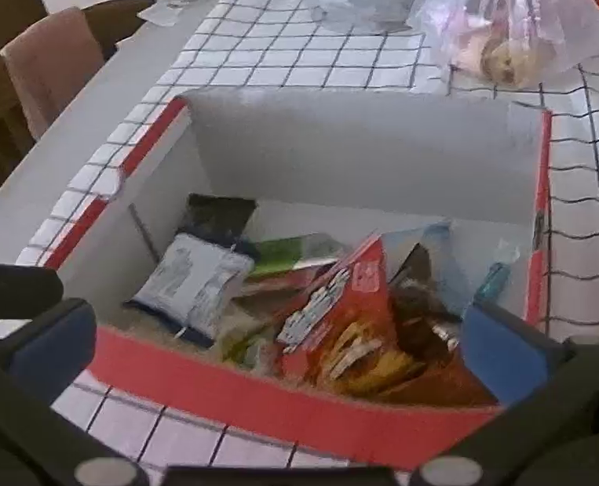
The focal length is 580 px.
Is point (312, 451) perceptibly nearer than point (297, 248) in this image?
Yes

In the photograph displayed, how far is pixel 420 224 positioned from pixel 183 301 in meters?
0.189

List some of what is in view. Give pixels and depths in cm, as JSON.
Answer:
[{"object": "box", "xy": [372, 152], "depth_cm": 41.4}, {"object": "red packet", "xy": [340, 317], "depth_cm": 32.7}]

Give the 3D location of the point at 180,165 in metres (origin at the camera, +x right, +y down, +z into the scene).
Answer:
(-0.093, -0.059, 0.445)

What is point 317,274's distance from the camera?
1.269 feet

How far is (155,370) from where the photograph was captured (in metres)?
0.306

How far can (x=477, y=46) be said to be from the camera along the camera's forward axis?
1.717 feet

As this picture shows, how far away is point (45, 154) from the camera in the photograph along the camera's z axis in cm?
61.4

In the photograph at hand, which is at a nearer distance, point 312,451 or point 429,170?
point 312,451

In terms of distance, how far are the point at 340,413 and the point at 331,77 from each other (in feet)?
1.415

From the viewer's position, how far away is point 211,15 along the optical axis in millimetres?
749

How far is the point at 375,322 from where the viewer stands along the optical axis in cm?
32.0

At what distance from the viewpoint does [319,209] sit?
0.466 metres

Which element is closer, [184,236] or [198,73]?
[184,236]

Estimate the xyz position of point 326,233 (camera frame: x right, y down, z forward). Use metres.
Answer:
(0.020, -0.007, 0.450)

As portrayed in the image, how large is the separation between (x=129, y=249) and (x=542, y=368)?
0.345 metres

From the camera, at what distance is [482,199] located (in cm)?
40.7

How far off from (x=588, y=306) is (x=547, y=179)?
4.29 inches
